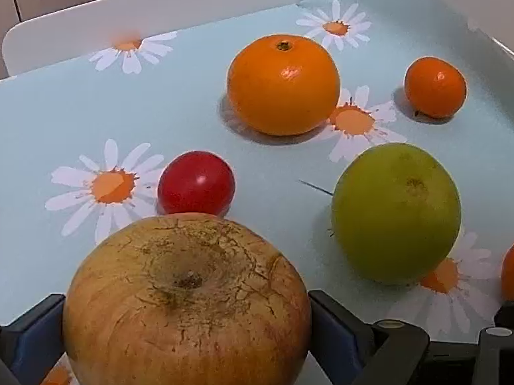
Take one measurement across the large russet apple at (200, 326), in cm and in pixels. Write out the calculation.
True span ~ 6.5 cm
Edge pixels: (63, 326), (310, 326)
Apparent span = 310 - 63 = 247 px
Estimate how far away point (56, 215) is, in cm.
22.8
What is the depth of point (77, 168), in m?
0.249
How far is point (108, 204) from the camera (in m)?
0.230
